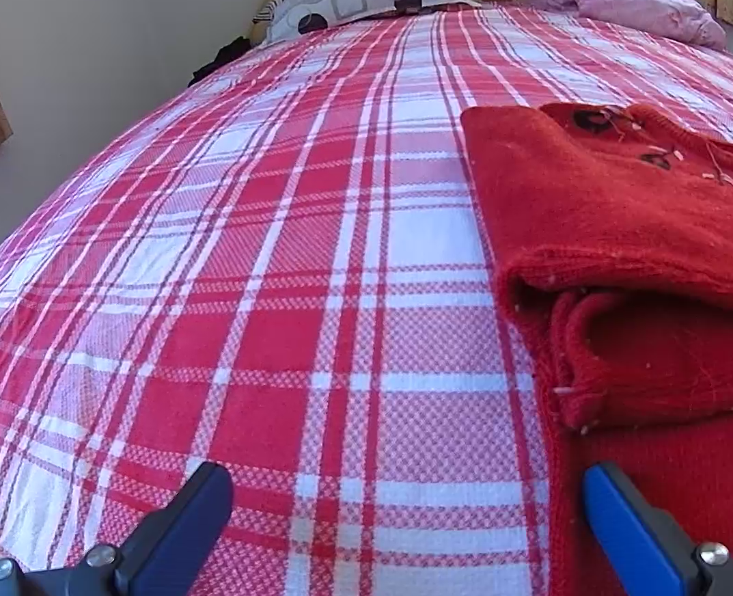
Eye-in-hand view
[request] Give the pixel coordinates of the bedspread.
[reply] x=253, y=305
